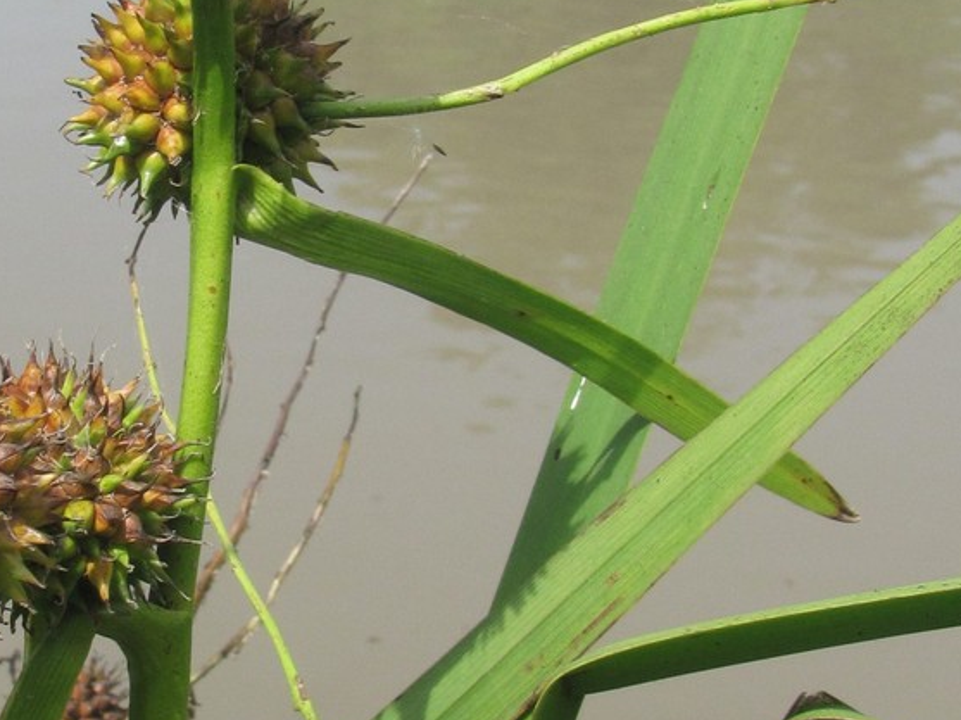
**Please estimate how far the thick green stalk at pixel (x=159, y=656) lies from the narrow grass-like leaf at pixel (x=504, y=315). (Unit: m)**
Estimated: 0.044 meters.

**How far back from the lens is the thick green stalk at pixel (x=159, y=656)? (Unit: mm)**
292 millimeters or so.

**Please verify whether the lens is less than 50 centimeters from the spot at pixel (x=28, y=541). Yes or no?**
Yes.

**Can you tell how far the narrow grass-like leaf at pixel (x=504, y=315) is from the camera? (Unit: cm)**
About 30.4 centimeters.

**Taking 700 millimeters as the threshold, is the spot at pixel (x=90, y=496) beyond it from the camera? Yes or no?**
No.

